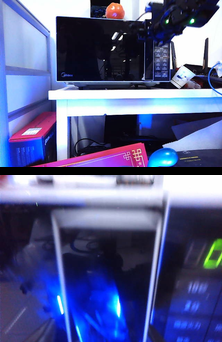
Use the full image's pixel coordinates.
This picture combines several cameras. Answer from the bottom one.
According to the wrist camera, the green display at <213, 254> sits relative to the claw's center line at 0.04 m up.
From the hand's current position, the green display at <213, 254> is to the right.
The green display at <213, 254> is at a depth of 0.09 m.
